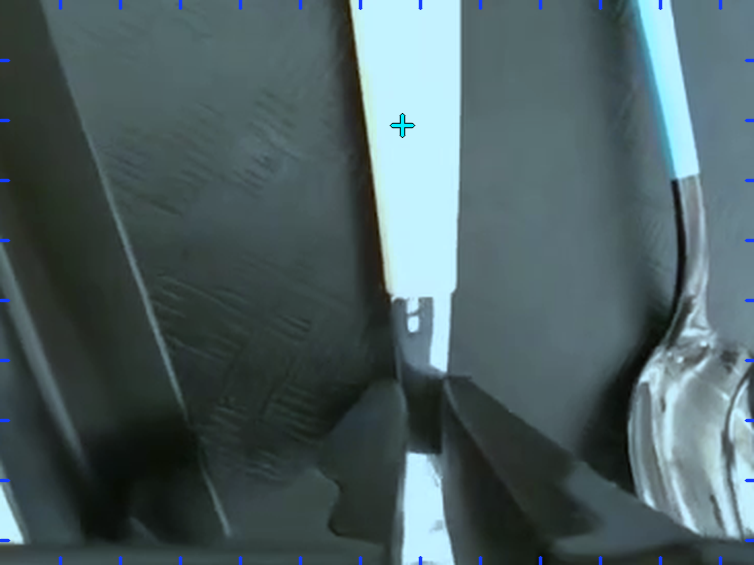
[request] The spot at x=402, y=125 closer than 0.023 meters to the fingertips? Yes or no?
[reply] no
